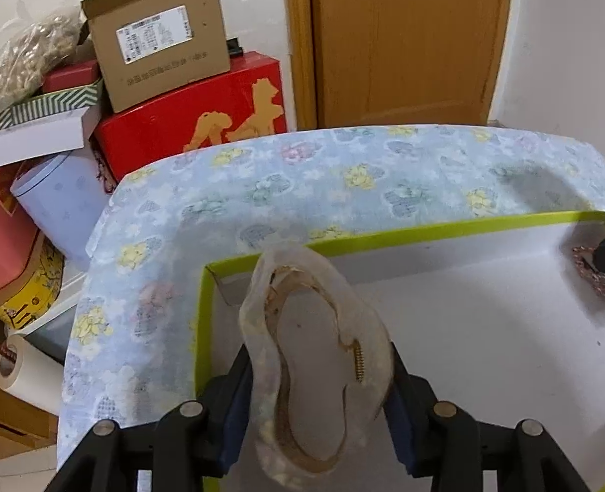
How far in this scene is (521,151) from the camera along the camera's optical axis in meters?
0.244

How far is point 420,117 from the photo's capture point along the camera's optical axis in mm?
982

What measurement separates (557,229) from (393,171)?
12.8 centimetres

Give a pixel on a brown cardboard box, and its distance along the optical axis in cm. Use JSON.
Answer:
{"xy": [155, 38], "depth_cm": 41.0}

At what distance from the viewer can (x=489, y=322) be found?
132 mm

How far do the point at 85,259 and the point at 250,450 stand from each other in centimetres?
60.0

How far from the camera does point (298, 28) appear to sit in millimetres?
630

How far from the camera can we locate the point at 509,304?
137 mm

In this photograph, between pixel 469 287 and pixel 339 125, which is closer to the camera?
pixel 469 287

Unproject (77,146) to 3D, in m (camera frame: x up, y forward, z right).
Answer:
(0.168, 0.376, -0.362)

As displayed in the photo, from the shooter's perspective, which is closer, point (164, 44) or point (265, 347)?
point (265, 347)

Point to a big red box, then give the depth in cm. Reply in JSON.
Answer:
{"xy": [201, 113], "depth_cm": 55.0}

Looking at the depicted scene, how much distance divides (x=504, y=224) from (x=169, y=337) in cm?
19.0

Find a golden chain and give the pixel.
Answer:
(360,360)

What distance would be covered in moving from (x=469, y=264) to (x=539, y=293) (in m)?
0.050

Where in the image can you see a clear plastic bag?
(310, 326)

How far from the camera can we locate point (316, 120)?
2.817ft

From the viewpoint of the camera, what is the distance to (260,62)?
1.829 ft

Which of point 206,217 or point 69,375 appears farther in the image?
point 206,217

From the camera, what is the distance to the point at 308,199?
0.674ft

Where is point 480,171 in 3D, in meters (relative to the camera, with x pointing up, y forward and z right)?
(0.065, 0.220, 0.148)
